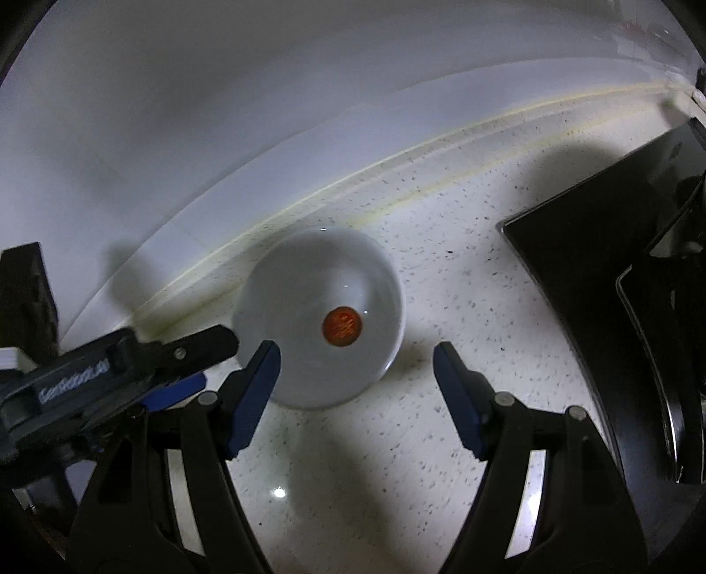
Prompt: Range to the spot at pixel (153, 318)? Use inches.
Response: 7.4

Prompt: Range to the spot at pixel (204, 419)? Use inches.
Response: 2.5

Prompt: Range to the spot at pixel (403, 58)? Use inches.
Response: 4.4

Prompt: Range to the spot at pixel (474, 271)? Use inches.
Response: 5.6

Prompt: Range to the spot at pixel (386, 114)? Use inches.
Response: 5.5

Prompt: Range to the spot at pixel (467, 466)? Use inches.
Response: 4.1

